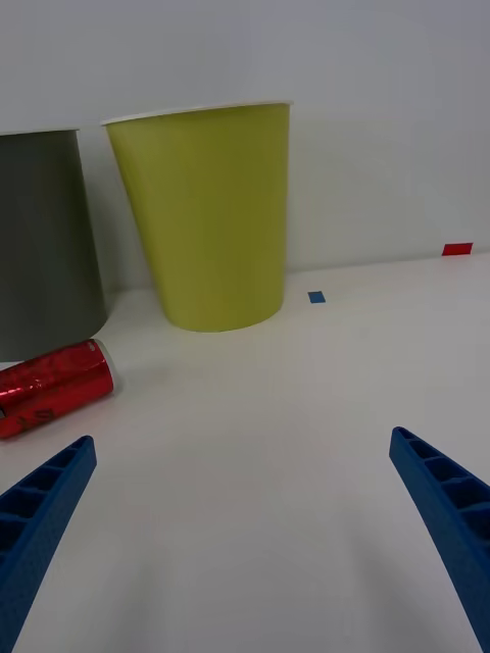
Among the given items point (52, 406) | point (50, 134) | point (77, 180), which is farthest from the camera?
point (77, 180)

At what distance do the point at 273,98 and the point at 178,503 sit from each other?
0.484 metres

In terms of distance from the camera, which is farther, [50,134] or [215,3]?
[215,3]

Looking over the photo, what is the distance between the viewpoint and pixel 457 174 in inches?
22.22

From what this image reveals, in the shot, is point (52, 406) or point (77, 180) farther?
point (77, 180)

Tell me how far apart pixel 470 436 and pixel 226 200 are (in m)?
0.289

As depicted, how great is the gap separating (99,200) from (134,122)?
8.70 inches

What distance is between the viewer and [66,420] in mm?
344

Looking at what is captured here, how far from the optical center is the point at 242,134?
36.3 centimetres

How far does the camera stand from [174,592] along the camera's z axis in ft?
0.680

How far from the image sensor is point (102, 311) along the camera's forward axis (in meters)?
0.512

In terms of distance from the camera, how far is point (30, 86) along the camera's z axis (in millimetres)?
484

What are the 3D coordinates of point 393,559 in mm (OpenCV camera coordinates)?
(80, 124, 211)

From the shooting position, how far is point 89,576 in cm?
21.9

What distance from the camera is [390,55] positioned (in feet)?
1.614

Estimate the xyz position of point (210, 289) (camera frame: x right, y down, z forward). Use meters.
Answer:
(-0.036, -0.042, 0.437)

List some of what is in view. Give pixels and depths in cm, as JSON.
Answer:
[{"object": "red can", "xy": [46, 388], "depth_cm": 32.8}, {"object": "light green bin", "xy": [209, 215], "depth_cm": 39.5}, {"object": "gray bin", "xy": [42, 240], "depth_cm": 40.5}]

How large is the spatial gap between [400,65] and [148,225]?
1.241 ft
